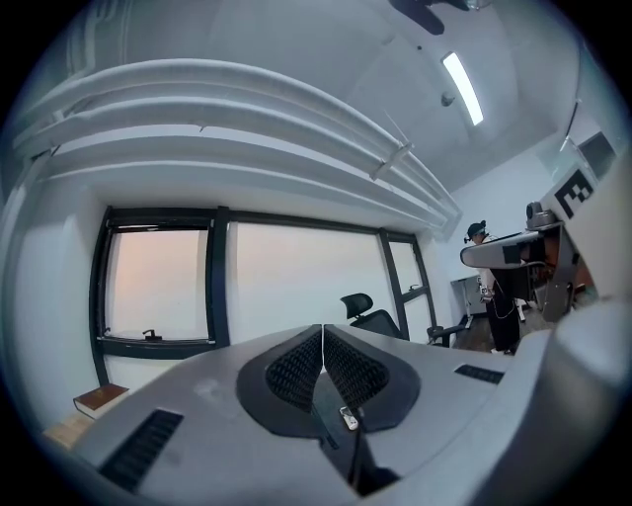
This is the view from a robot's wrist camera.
**Question:** Tell me the distance from the viewpoint to the surface at <258, 129>.
**Answer:** 60.9 cm.

**Question:** Tell me the distance from the viewpoint to the surface at <219, 214>.
**Answer:** 86.0 cm.

**Question:** Tell me the distance from the viewpoint to the surface at <406, 227>.
**Answer:** 180.8 cm.

**Question:** Tell me the distance from the viewpoint to the surface at <277, 201>.
**Answer:** 94.9 cm.

**Question:** Tell me the distance from the viewpoint to the surface at <355, 258>.
**Answer:** 142.1 cm.

